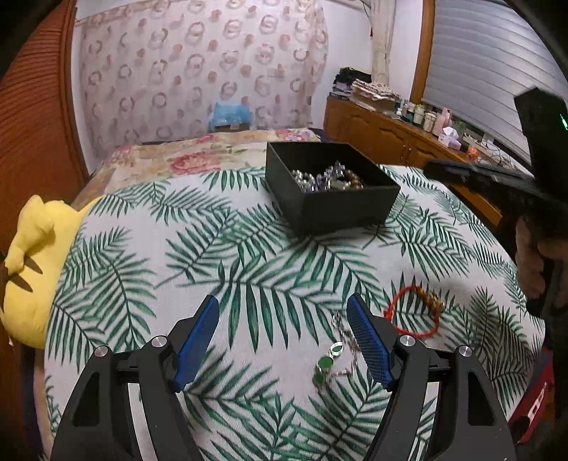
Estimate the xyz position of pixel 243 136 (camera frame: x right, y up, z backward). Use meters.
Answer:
(-0.251, 0.651, -1.231)

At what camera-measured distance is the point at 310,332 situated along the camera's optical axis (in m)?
0.16

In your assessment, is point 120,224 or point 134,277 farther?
point 120,224

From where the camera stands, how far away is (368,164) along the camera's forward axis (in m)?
0.27

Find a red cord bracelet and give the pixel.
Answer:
(415, 313)

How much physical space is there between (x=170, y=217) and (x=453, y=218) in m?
0.44

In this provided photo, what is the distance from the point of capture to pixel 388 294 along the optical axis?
7.39 inches

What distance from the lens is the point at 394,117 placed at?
4.427 feet

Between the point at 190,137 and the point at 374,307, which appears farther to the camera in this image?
the point at 190,137

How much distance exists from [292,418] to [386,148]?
1.71 m

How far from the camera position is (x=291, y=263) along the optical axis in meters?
0.20

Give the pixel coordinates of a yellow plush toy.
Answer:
(31, 269)

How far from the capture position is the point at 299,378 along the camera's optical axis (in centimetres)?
13.1

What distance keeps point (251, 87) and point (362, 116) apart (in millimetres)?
1018

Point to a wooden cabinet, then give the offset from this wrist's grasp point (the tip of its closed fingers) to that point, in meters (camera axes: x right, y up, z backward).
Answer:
(391, 138), offset (0.787, 0.787, -1.209)

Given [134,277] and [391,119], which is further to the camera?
[391,119]

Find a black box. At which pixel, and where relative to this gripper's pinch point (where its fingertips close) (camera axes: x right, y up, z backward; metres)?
[333,209], offset (0.050, 0.067, -0.083)

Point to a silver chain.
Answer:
(328, 362)

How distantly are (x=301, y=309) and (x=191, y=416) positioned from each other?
0.12 meters

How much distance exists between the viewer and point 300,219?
0.21 meters

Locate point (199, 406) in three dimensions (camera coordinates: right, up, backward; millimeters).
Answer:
(-57, -111, -108)

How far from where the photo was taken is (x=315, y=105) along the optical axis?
191.5 centimetres
